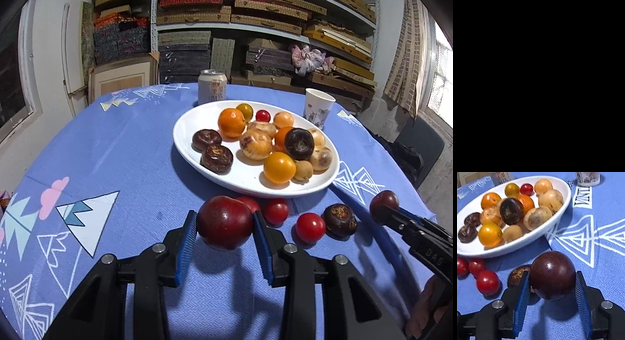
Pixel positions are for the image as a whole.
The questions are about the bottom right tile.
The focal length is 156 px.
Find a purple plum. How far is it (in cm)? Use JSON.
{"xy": [552, 275], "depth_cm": 11.0}
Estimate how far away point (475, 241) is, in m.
0.260
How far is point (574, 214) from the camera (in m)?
0.259
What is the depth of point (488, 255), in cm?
19.2
